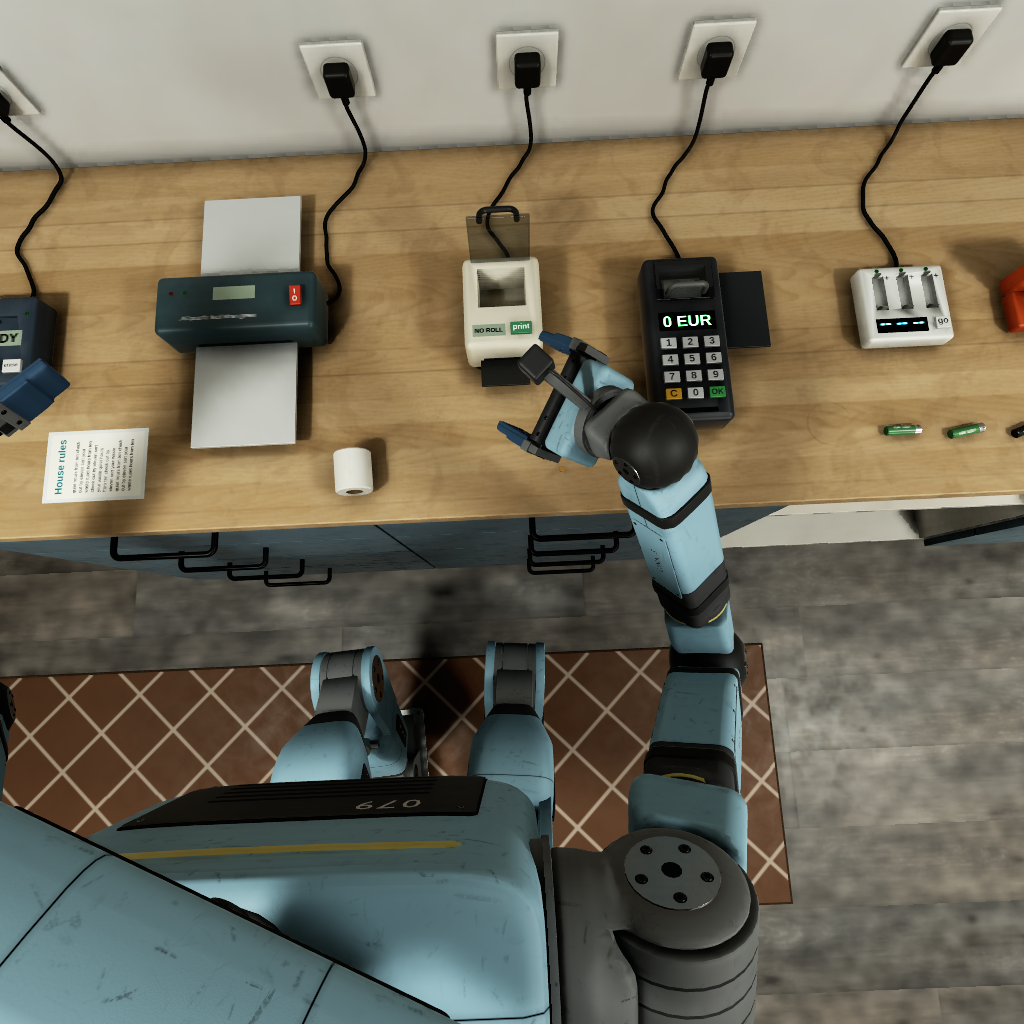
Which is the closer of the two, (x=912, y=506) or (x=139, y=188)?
(x=139, y=188)

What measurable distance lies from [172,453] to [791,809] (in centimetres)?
168.5

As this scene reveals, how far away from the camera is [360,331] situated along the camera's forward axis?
94.5cm

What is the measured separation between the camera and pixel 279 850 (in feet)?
1.369

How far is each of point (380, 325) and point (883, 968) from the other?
1941mm

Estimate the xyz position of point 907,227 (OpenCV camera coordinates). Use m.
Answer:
(0.615, -0.442, 0.961)

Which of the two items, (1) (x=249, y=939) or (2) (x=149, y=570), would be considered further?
(2) (x=149, y=570)

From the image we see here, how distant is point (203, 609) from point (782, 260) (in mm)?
1672

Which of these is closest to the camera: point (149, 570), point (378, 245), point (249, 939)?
point (249, 939)

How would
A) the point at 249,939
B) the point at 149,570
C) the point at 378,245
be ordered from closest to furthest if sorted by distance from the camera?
the point at 249,939 → the point at 378,245 → the point at 149,570

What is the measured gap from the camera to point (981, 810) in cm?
163.0

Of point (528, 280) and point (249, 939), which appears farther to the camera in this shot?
point (528, 280)

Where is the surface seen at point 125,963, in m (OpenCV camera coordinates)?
(-0.161, 0.188, 0.257)

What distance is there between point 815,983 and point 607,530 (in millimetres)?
1364

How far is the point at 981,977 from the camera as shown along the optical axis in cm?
155.8

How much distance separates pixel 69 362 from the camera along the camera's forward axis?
944 mm

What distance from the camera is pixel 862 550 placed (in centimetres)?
176.4

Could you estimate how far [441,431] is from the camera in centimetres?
91.2

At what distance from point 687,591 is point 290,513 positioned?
1.853 ft

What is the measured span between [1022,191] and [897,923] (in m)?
1.685

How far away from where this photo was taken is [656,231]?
96.7 cm

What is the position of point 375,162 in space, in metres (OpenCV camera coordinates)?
(-0.221, -0.566, 1.000)

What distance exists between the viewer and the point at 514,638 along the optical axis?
173.6cm
